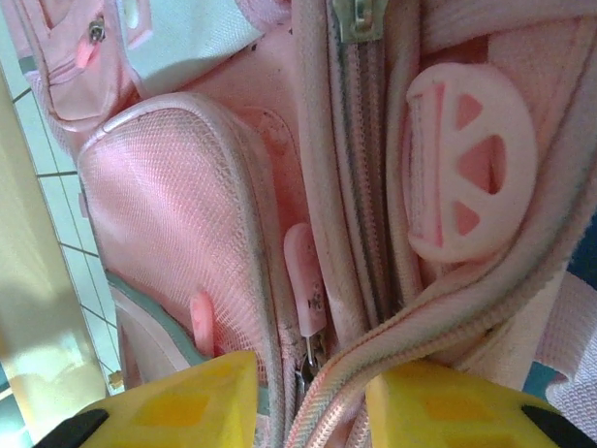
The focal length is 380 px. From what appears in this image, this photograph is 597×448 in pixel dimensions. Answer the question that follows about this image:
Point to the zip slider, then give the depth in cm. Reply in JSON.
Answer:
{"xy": [311, 364], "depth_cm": 9.6}

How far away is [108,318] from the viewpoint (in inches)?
19.92

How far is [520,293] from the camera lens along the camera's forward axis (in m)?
0.063

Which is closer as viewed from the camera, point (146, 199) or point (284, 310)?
point (284, 310)

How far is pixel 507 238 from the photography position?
6.4cm

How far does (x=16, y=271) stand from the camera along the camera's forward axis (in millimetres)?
590

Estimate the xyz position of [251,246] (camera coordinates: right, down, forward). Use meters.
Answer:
(-0.012, 0.006, 0.101)

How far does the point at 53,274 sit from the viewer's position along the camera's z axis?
623mm

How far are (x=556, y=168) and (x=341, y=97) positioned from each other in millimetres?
39

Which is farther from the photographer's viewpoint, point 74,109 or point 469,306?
point 74,109

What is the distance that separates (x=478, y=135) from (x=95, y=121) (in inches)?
8.01

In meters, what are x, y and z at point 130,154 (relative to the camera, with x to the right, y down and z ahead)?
(-0.069, -0.028, 0.157)

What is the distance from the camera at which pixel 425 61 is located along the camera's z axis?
73 mm

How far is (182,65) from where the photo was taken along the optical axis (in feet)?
0.414

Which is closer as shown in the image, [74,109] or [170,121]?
[170,121]

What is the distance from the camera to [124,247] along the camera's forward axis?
21.0cm

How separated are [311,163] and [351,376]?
44 mm

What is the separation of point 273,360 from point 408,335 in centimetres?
4.2
